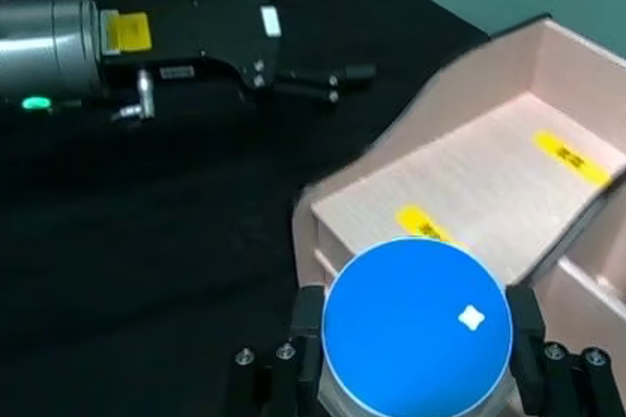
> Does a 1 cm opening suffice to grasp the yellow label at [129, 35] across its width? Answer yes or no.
No.
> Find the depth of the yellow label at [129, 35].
32.0 cm.
